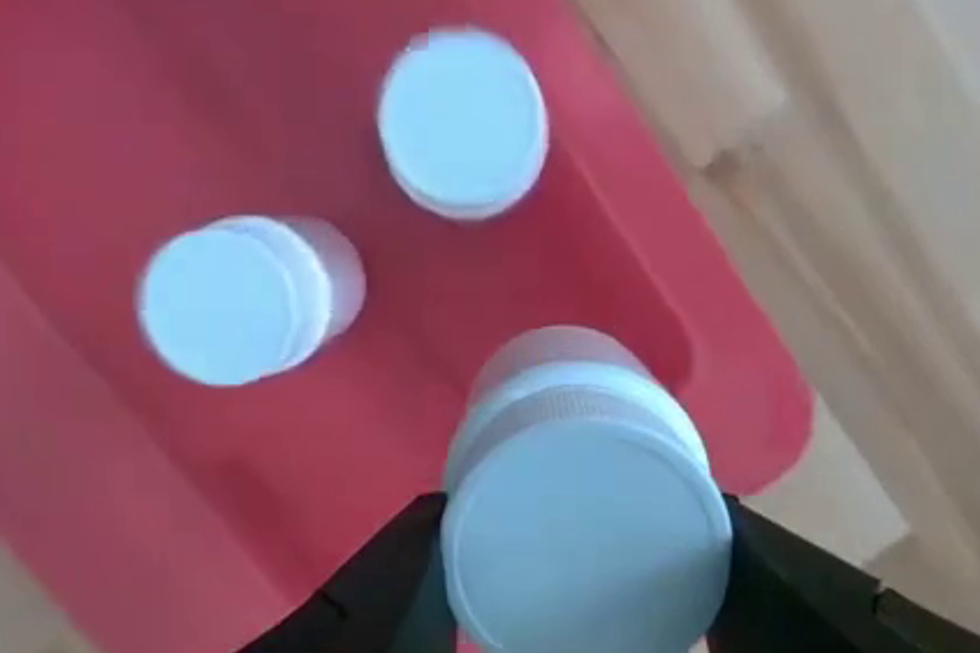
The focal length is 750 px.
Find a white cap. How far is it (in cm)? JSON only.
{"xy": [464, 119], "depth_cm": 16.1}
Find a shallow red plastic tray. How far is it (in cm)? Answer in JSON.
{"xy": [26, 119], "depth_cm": 22.9}
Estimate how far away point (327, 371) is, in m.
0.25
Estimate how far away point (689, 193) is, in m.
0.23
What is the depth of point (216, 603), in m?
0.26
